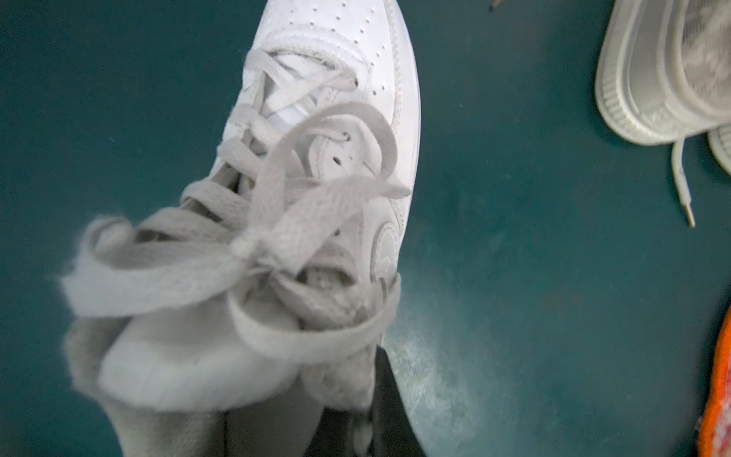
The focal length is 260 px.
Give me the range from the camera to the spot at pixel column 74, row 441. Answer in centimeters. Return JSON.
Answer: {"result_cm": 17.6}
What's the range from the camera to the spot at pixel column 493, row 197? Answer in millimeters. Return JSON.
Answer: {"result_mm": 188}
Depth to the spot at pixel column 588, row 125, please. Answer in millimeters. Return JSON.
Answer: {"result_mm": 192}
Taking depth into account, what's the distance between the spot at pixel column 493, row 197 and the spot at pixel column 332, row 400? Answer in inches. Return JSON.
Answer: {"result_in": 6.7}
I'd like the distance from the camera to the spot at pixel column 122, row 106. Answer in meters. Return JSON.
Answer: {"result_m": 0.170}
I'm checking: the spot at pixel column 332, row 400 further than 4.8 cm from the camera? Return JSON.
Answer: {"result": true}
